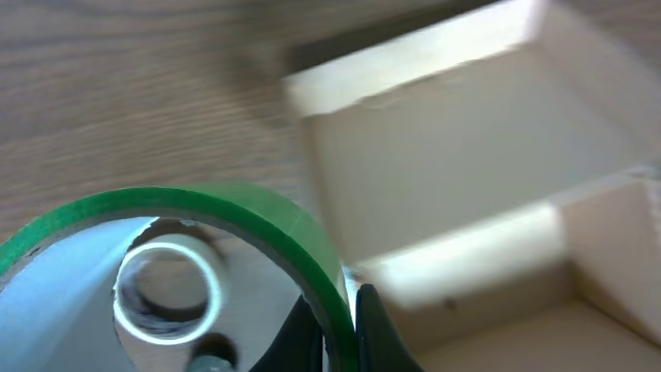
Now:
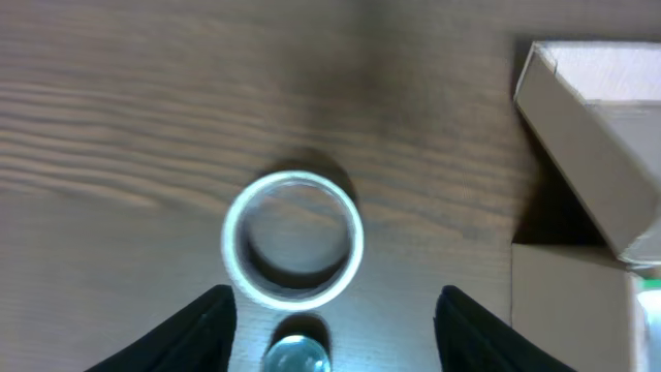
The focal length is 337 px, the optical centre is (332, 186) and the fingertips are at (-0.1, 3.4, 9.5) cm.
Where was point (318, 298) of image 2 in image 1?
[199, 328]
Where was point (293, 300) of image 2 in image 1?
[182, 334]
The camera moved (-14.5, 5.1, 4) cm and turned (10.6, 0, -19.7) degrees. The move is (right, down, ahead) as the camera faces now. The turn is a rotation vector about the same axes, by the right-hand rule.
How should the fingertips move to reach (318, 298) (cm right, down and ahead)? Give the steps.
In image 1: (199, 328)
Lens distortion: small
Without the rotation = (199, 328) rotated by (-10.6, 0, 19.7) degrees = (133, 346)
Disparity in x = 133 - 318 = -185 px
Pixels from centre = 133 - 332 = -199 px
Depth = (focal length * move right - pixels from centre * move ahead) / disparity = (337 * (-14.5) - (-199) * 4) / (-185) = (-4886.5 - (-796)) / (-185) = -4090.5 / (-185) = 22.1 cm
Right of the camera = (x - centre x) * depth / focal length = (318 - 332) * 22.1 / 337 = -0.9 cm
Down from the camera = (y - centre y) * depth / focal length = (298 - 186) * 22.1 / 337 = 7.3 cm
Offset = (right, down, depth) - fingertips = (-0.9, 7.3, 22.1) - (-0.1, 3.4, 9.5) = (-0.8, 3.9, 12.6) cm
Would closing now pinch that exact spot? no
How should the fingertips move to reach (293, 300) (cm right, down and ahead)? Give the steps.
In image 1: (182, 334)
Lens distortion: small
Without the rotation = (182, 334) rotated by (-10.6, 0, 19.7) degrees = (113, 347)
Disparity in x = 113 - 293 = -180 px
Pixels from centre = 113 - 332 = -219 px
Depth = (focal length * move right - pixels from centre * move ahead) / disparity = (337 * (-14.5) - (-219) * 4) / (-180) = (-4886.5 - (-876)) / (-180) = -4010.5 / (-180) = 22.3 cm
Right of the camera = (x - centre x) * depth / focal length = (293 - 332) * 22.3 / 337 = -2.6 cm
Down from the camera = (y - centre y) * depth / focal length = (300 - 186) * 22.3 / 337 = 7.5 cm
Offset = (right, down, depth) - fingertips = (-2.6, 7.5, 22.3) - (-0.1, 3.4, 9.5) = (-2.5, 4.1, 12.8) cm
Would closing now pinch that exact spot? no
